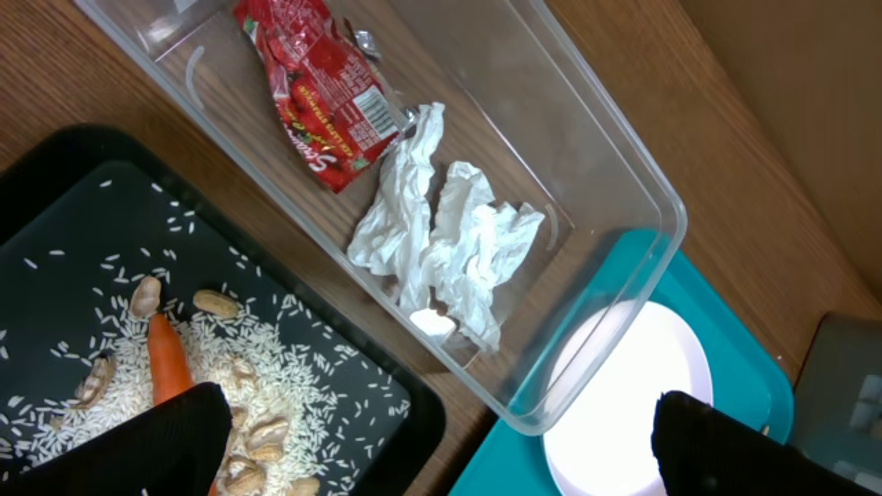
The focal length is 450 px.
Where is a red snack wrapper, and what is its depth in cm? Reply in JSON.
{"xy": [332, 105], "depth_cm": 28.1}
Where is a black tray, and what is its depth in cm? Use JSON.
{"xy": [57, 205], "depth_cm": 24.4}
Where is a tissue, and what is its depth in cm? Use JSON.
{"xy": [390, 240], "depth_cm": 29.6}
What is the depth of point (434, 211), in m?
0.328
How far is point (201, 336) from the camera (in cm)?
26.8
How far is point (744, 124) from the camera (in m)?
0.476
